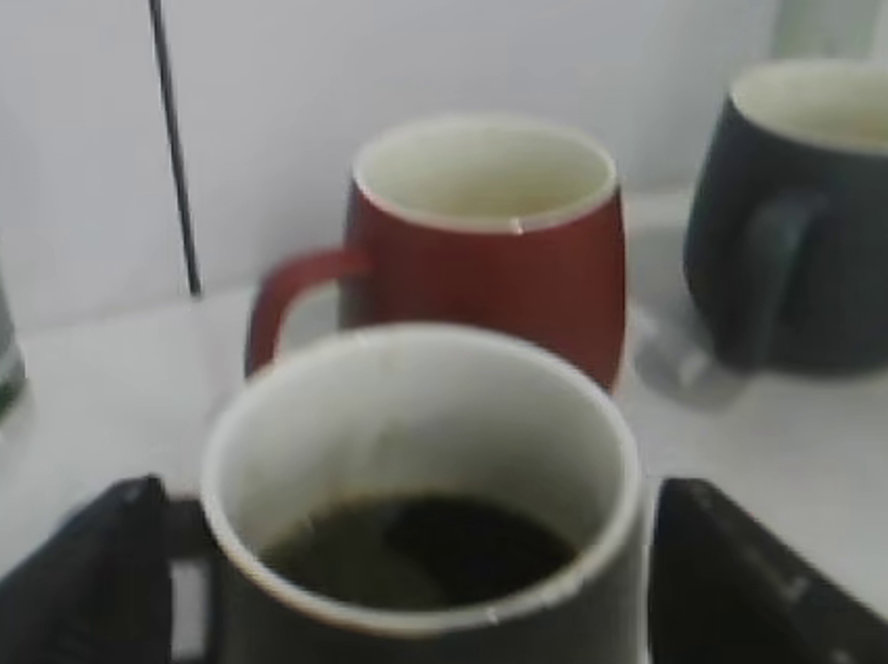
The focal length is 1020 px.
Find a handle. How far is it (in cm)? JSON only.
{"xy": [780, 226], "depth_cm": 30.1}
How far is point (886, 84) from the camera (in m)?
0.365
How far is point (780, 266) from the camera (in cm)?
29.8
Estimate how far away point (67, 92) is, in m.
0.349
